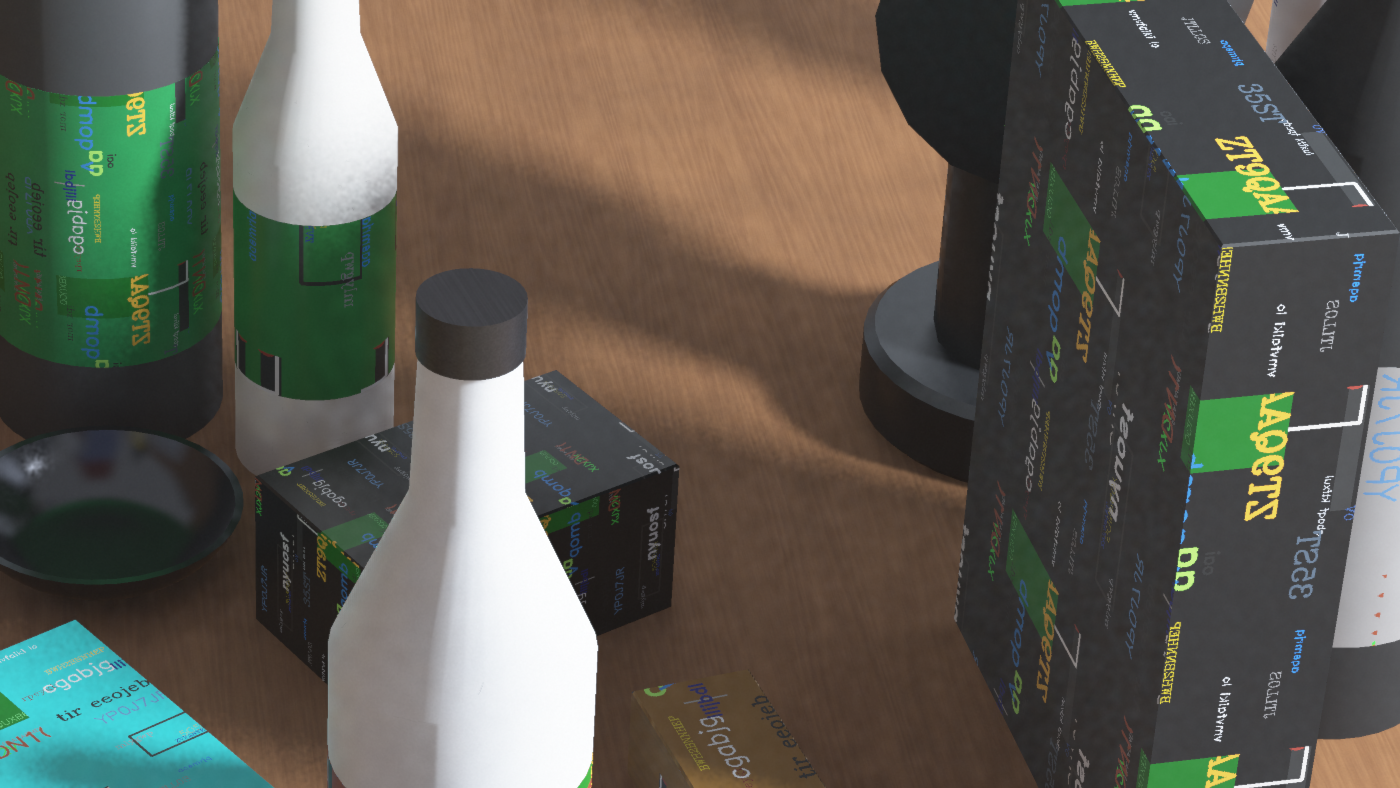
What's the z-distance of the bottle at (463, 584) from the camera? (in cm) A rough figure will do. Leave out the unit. 115
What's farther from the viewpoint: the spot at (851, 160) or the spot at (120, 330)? spot at (851, 160)
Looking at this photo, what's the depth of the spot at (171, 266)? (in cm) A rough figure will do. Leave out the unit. 156
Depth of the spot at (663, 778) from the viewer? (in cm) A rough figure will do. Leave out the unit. 141
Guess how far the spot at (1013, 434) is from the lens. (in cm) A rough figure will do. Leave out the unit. 144
